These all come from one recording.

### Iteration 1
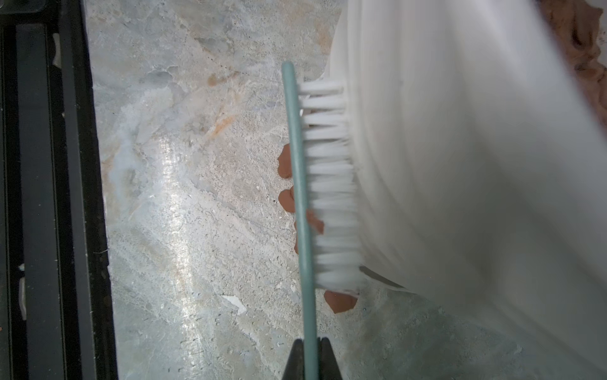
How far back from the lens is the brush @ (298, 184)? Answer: 59 mm

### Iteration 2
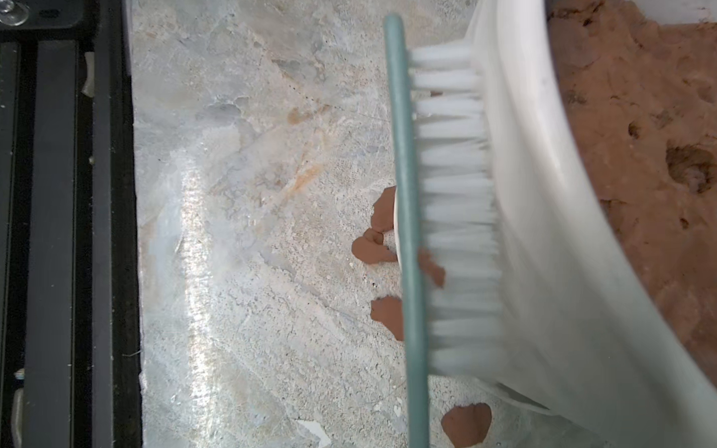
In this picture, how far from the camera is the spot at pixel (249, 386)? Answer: 208 mm
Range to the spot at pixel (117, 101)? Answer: 224 mm
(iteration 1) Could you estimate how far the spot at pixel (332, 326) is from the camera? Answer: 191 mm
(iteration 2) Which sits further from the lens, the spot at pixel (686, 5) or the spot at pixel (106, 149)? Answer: the spot at pixel (106, 149)
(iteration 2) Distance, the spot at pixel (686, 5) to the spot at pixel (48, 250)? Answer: 327 mm
